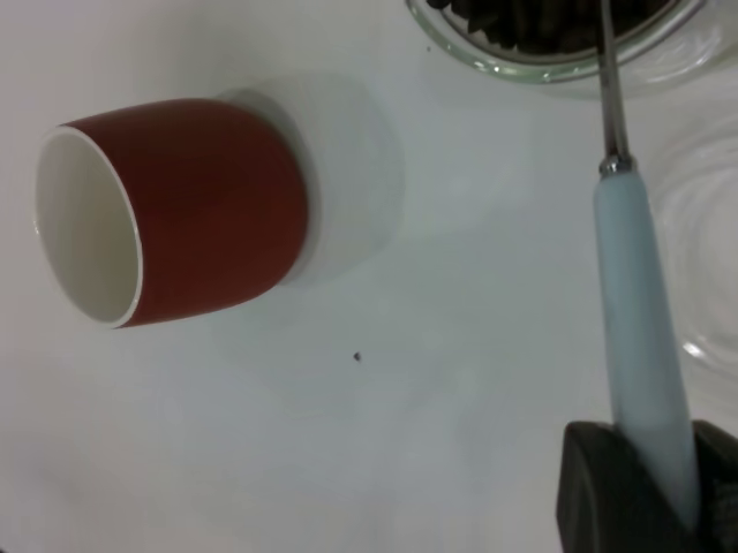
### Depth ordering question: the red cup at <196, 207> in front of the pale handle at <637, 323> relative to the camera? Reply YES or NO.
NO.

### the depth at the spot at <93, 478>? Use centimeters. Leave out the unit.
54.4

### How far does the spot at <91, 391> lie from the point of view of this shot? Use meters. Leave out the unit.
0.507

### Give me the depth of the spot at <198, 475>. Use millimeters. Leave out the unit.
443

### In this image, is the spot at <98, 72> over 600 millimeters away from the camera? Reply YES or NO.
NO.

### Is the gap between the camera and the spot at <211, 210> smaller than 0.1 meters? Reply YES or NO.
NO.

